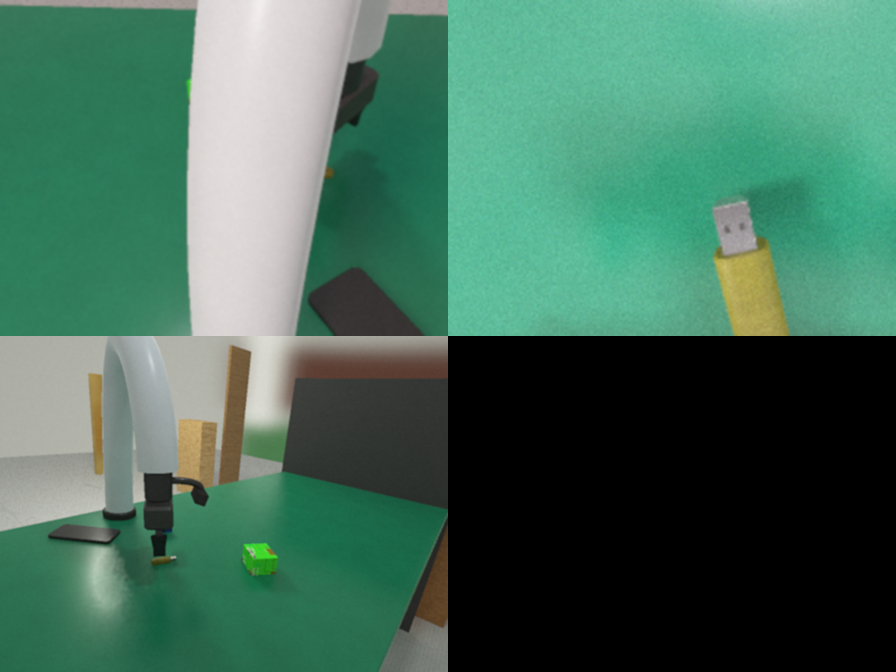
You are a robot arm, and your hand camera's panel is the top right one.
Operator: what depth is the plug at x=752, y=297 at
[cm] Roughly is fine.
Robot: Around 13cm.
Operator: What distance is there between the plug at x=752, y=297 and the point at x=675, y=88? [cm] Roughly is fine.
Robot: Around 5cm.
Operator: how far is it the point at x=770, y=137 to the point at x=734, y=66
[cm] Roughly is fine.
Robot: Around 2cm.
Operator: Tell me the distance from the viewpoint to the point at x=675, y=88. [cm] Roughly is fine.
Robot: Around 13cm.
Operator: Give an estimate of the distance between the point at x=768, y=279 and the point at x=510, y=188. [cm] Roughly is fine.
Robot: Around 7cm.
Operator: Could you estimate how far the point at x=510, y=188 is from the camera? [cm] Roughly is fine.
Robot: Around 14cm.
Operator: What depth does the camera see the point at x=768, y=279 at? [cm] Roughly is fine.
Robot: Around 13cm.
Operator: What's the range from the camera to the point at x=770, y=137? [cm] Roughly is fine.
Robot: Around 13cm.
